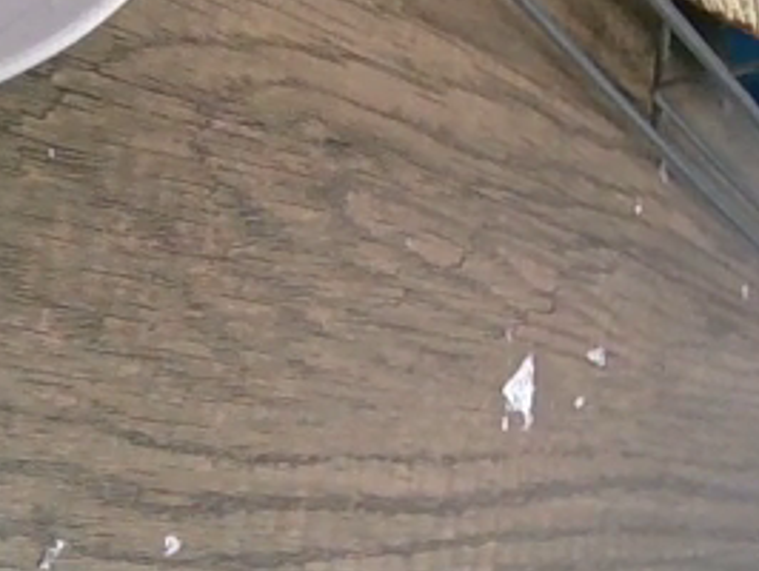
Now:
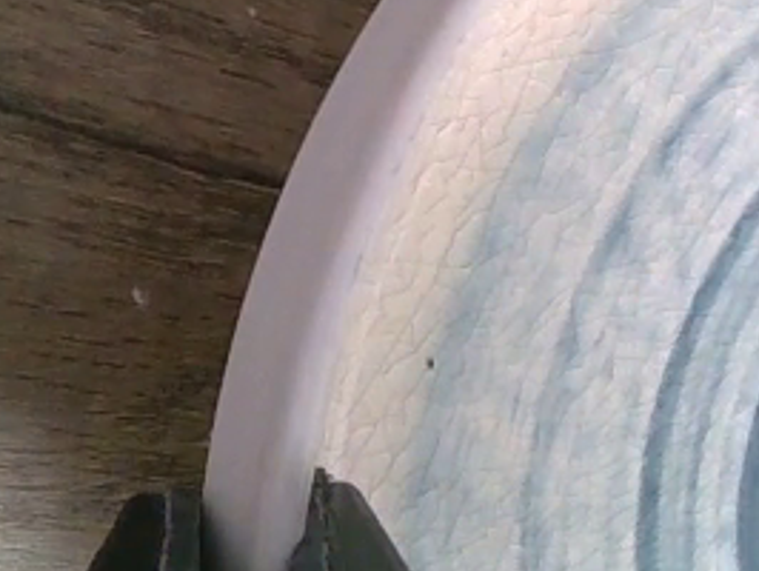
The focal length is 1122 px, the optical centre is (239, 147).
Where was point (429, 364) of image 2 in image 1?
out of view
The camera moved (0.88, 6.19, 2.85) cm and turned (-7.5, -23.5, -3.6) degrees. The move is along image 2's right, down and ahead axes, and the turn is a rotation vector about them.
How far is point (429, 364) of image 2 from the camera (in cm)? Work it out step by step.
Match in image 1: out of view, so can't triangulate
Estimated depth ≈ 10.1 cm
